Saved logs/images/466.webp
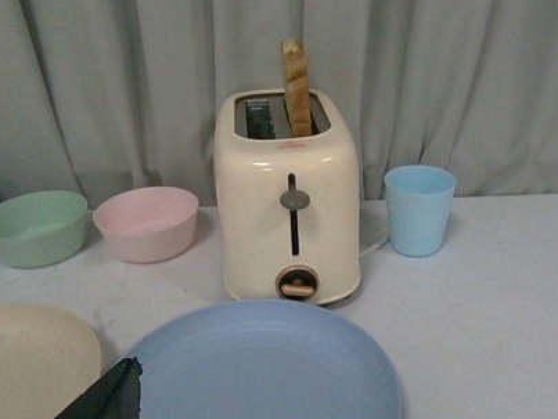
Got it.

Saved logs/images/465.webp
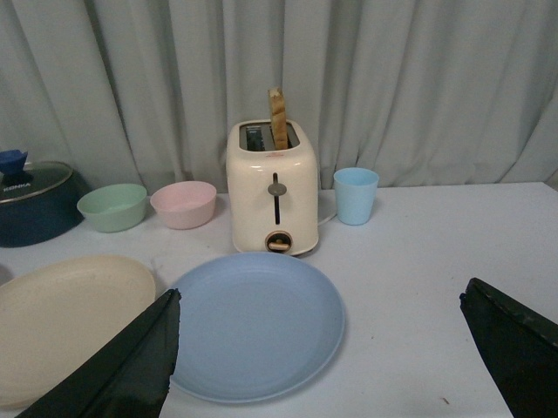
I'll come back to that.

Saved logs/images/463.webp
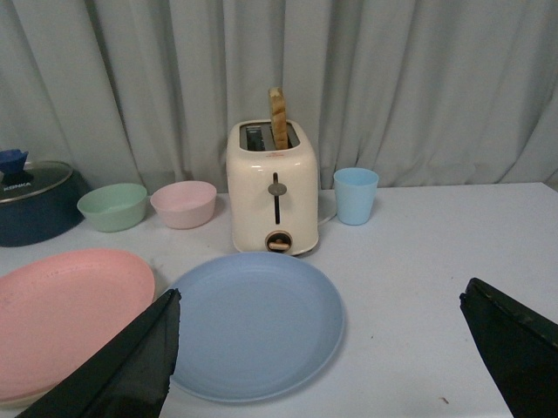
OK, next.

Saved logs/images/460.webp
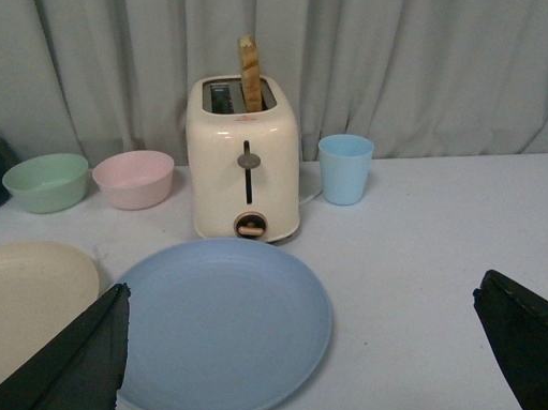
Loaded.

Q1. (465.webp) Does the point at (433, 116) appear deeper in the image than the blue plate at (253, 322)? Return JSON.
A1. {"estimate": true}

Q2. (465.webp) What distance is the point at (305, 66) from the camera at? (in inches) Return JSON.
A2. {"estimate_in": 23}

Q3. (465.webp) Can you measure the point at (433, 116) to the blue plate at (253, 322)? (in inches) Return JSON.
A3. {"estimate_in": 20}

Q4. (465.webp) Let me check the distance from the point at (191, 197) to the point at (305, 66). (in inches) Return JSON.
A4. {"estimate_in": 13}

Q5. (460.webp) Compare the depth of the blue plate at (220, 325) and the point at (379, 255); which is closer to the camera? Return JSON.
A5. {"estimate": "blue plate at (220, 325)"}

